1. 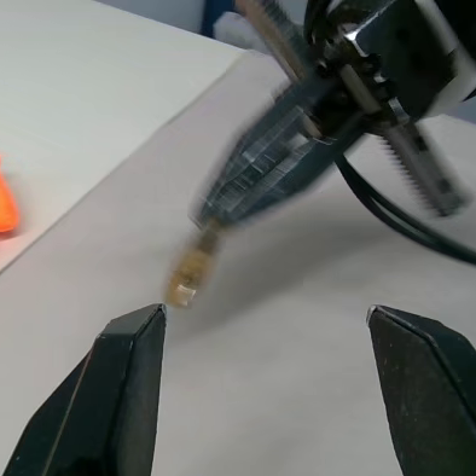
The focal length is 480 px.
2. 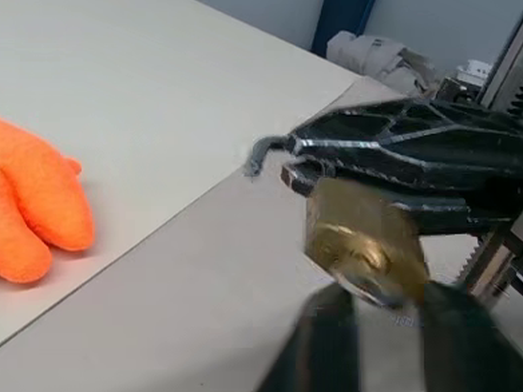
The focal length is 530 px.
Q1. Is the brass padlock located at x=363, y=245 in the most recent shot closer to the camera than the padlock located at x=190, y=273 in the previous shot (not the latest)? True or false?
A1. true

